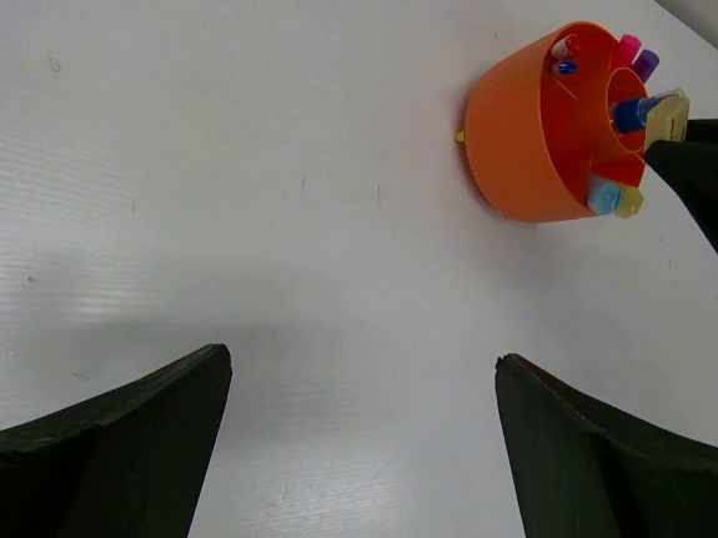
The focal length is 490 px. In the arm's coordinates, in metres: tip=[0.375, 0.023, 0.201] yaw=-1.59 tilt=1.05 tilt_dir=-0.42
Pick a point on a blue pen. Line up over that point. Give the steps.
Blue pen: pixel (631, 112)
Where the gripper would land: (200, 339)
Error right in the picture ≈ 0.256 m
Error up in the picture ≈ 0.160 m
Picture right, in the arm's axes = (cos(yaw), sin(yaw)) = (cos(-1.59), sin(-1.59)) = (-0.019, -1.000)
Picture up, in the arm's axes = (-sin(yaw), cos(yaw)) = (1.000, -0.019)
Move = error right × picture right + error up × picture up = 0.256 × (-0.019, -1.000) + 0.160 × (1.000, -0.019) = (0.155, -0.259) m
New position = tip + move = (0.375, 0.023) + (0.155, -0.259) = (0.530, -0.236) m
Length of the move = √(0.155² + (-0.259)²) = 0.302 m
Lined up before the move (within 0.02 m)? 0.302 ≥ 0.02, so no
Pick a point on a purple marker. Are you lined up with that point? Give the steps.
Purple marker: pixel (647, 61)
Where the gripper would land: (200, 339)
Error right in the picture ≈ 0.308 m
Error up in the picture ≈ 0.220 m
Picture right, in the arm's axes = (cos(yaw), sin(yaw)) = (cos(-1.59), sin(-1.59)) = (-0.019, -1.000)
Picture up, in the arm's axes = (-sin(yaw), cos(yaw)) = (1.000, -0.019)
Move = error right × picture right + error up × picture up = 0.308 × (-0.019, -1.000) + 0.220 × (1.000, -0.019) = (0.214, -0.312) m
New position = tip + move = (0.375, 0.023) + (0.214, -0.312) = (0.589, -0.289) m
Length of the move = √(0.214² + (-0.312)²) = 0.378 m
Lined up (within 0.02 m)? 0.378 ≥ 0.02, so no
